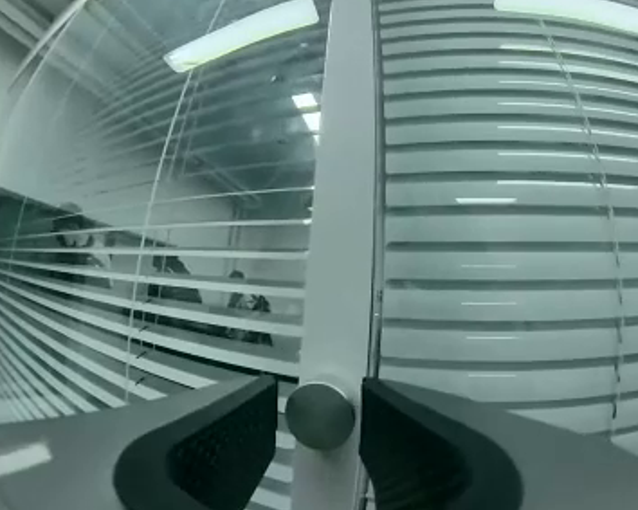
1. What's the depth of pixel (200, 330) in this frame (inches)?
7.7 inches
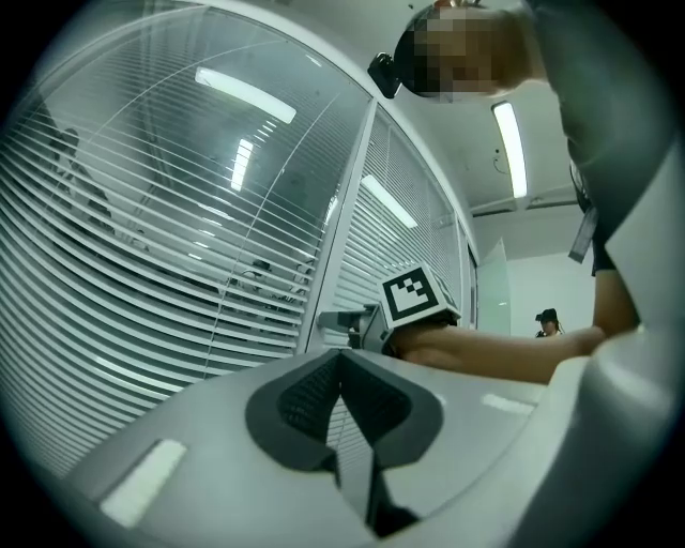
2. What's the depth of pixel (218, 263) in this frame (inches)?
9.2 inches
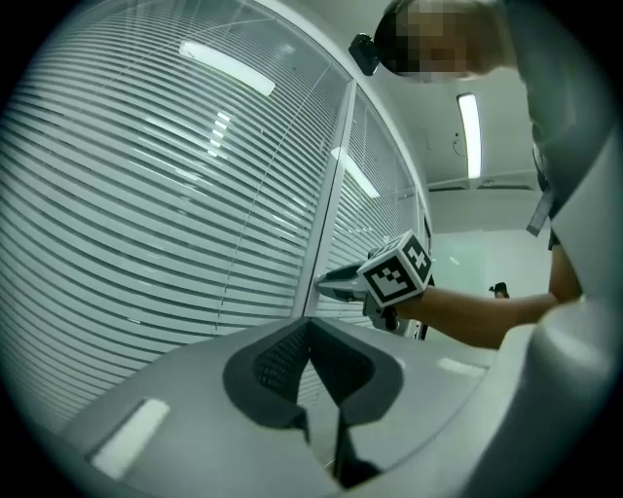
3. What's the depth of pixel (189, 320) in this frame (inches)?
7.1 inches
